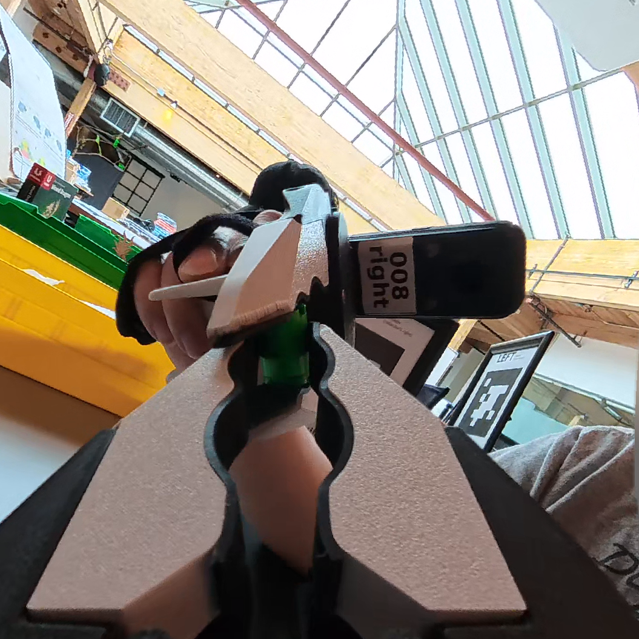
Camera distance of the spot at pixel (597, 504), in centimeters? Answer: 35.7
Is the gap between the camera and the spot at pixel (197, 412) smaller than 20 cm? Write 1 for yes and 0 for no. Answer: 1
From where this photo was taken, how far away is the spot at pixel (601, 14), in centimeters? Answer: 221.8
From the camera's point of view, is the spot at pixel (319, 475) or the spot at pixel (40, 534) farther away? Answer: spot at pixel (319, 475)
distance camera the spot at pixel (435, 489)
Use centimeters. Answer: 8.0
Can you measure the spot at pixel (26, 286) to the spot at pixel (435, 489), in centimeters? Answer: 50.1
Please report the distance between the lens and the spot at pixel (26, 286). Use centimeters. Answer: 46.8
